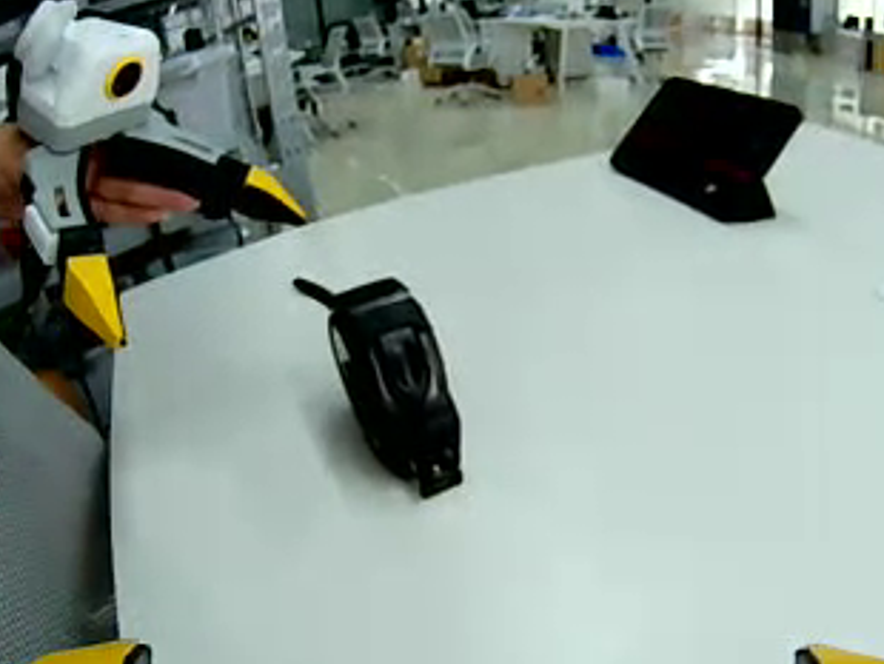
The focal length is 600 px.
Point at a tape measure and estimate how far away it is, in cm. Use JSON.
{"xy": [400, 377], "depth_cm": 28.8}
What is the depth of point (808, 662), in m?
0.09
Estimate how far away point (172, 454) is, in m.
0.34
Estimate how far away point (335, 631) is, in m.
0.23
